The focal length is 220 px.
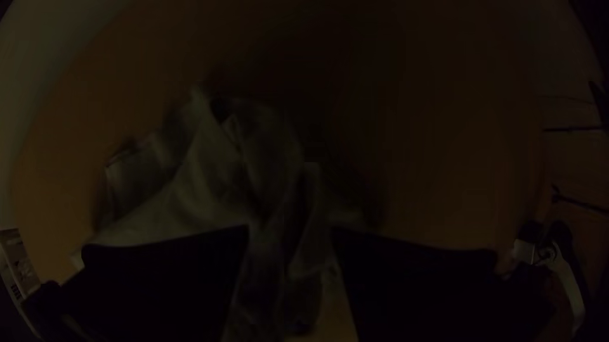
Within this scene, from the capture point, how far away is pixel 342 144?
20.7 cm

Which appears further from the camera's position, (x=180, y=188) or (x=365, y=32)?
(x=365, y=32)

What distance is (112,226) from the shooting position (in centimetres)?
17.5

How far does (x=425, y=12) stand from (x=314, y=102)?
0.805 feet

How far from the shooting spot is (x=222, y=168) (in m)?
0.170

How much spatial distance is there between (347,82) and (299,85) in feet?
0.164

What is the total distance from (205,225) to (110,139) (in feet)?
0.530

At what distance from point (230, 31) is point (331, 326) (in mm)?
353

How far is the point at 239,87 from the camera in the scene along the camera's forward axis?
19.8 cm

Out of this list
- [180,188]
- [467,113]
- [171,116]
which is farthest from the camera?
[467,113]

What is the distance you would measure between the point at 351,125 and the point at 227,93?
0.412ft

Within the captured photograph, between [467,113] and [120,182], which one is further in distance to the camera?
[467,113]

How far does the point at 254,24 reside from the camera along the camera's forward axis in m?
0.196

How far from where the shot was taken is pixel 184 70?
19.2 cm

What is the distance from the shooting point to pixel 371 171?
0.689 ft

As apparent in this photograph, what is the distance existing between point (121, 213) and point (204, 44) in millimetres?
208

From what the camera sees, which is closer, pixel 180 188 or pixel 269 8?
pixel 180 188

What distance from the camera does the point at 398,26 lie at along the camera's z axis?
0.679ft

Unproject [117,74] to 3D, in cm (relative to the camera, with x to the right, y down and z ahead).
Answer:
(-21.2, -12.2, 18.4)

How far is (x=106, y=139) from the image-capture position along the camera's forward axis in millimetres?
187

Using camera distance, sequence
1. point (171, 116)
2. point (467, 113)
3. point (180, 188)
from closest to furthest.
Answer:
1. point (180, 188)
2. point (171, 116)
3. point (467, 113)

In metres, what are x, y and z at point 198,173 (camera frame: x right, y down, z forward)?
(-0.075, 0.000, 0.169)

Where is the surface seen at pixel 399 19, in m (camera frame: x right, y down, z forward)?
(0.143, -0.202, 0.207)
